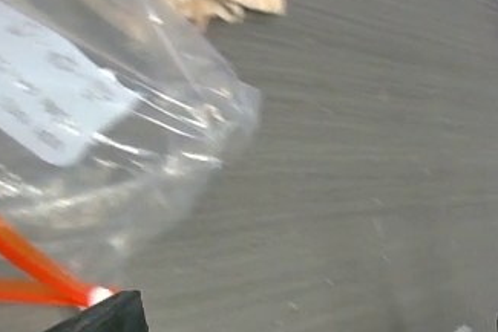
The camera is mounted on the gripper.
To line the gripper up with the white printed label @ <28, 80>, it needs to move 12 centimetres to the left.
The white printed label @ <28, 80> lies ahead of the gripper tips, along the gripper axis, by 12 centimetres.
